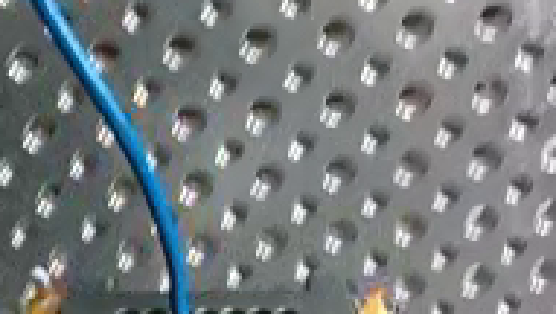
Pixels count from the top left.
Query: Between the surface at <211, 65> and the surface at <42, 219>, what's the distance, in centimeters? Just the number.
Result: 6
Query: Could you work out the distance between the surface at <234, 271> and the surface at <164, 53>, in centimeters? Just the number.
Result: 7
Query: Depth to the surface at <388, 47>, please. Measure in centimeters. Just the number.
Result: 23
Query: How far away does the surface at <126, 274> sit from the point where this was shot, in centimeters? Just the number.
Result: 25
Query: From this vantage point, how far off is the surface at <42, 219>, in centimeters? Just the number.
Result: 24
